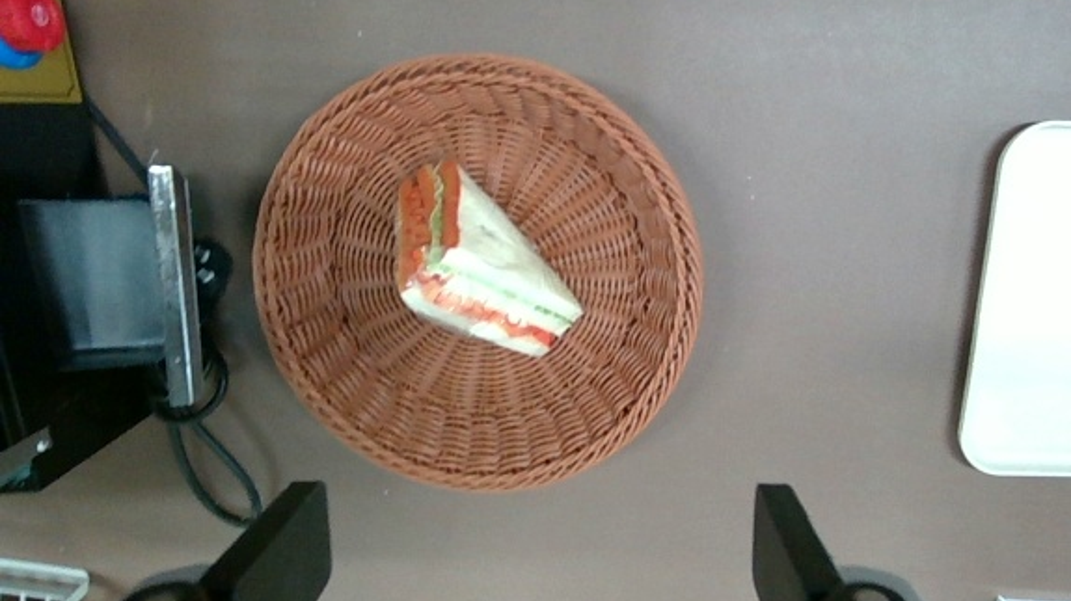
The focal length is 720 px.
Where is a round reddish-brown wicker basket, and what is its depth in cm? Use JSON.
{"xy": [453, 410], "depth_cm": 53.7}
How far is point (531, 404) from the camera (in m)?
0.53
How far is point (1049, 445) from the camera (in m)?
0.55
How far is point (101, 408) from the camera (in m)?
0.49
